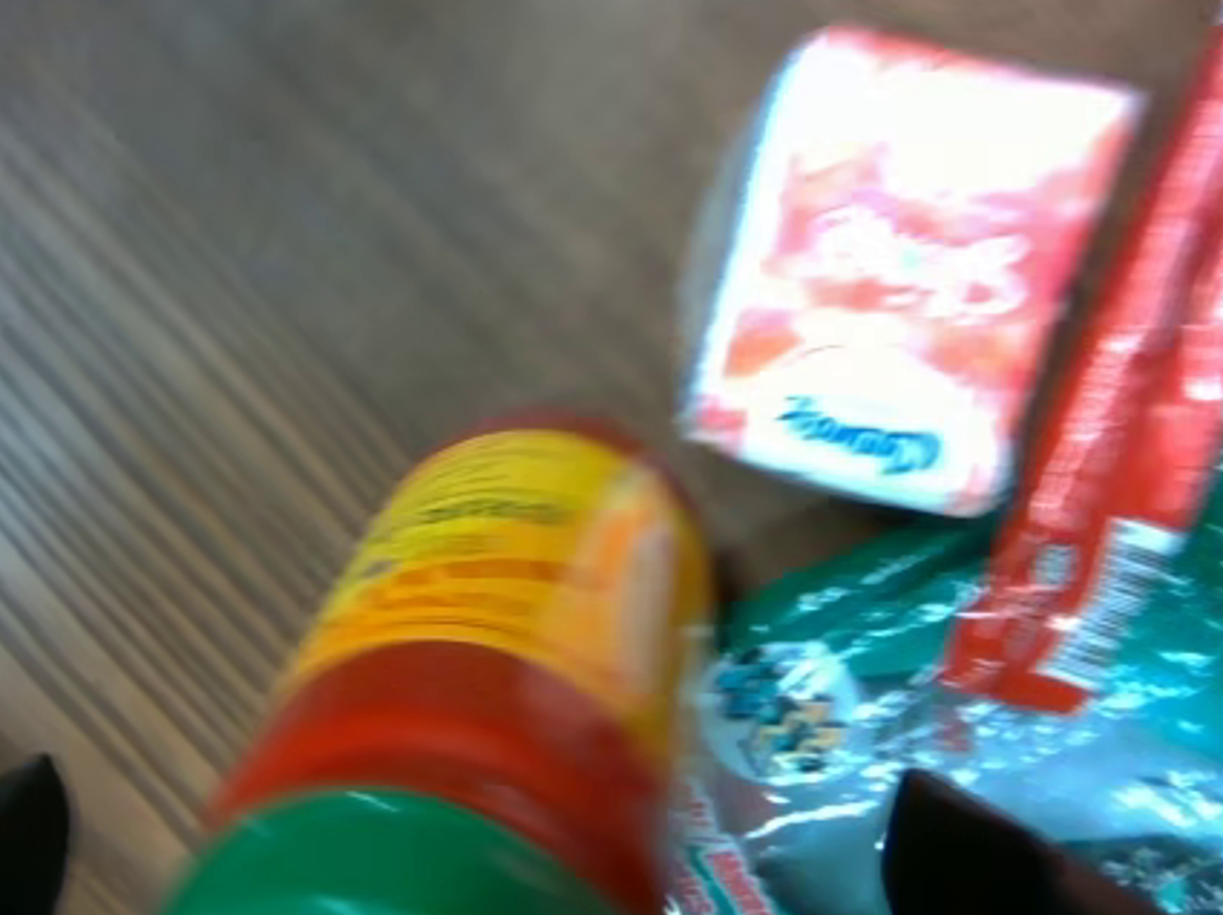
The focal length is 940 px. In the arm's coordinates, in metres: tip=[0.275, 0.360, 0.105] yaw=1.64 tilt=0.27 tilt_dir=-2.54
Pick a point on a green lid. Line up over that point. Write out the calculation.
Green lid: pixel (364, 893)
Spot straight below the gripper: (548, 526)
Error right in the picture: about -0.002 m
Error up in the picture: about 0.014 m, ignoring height (the point only appears below the landing spot because of the viewpoint)
Picture right, in the arm's axes = (cos(yaw), sin(yaw)) = (cos(1.64), sin(1.64)) = (-0.069, 0.998)
Picture up, in the arm's axes = (-sin(yaw), cos(yaw)) = (-0.998, -0.069)
Move = error right * picture right + error up * picture up = -0.002 * (-0.069, 0.998) + 0.014 * (-0.998, -0.069) = (-0.014, -0.003) m
Target = tip + move = (0.275, 0.360) + (-0.014, -0.003) = (0.261, 0.357) m
Distance to move = sqrt((-0.014)^2 + (-0.003)^2) = 0.014 m
Already lined up (within 0.02 m)? 0.014 < 0.02, so yes
